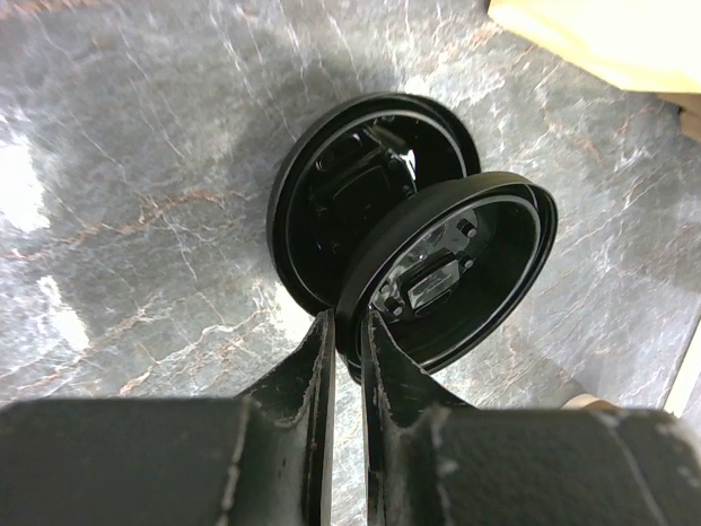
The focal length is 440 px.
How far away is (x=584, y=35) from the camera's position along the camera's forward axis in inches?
6.31

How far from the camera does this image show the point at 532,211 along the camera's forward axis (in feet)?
0.48

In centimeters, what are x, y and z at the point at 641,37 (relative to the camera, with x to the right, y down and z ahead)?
(9.9, -7.7, 14.8)

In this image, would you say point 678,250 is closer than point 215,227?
No

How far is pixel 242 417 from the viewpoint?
0.04 metres

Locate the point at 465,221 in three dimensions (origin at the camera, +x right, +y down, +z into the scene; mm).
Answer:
(43, -15, 164)

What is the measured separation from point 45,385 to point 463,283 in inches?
6.27

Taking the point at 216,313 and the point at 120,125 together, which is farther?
the point at 216,313

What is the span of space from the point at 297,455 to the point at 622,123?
0.27 metres

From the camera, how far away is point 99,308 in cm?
15.1

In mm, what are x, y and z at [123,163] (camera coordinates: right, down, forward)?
(-71, -31, 138)

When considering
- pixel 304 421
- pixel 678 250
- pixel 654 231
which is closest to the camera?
pixel 304 421

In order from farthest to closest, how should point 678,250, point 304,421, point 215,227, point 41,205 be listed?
point 678,250 → point 215,227 → point 41,205 → point 304,421

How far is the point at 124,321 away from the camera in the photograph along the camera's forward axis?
157 millimetres

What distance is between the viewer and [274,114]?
15.4 cm

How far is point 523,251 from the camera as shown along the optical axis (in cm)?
16.6

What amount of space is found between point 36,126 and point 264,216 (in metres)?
0.07

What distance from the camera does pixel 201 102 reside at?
14.2cm

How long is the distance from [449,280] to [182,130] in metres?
0.11

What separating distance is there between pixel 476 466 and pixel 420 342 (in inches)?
5.91

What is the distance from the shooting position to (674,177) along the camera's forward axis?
29.0cm

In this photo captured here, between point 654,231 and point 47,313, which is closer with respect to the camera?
point 47,313

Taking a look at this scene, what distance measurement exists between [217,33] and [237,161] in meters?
0.04
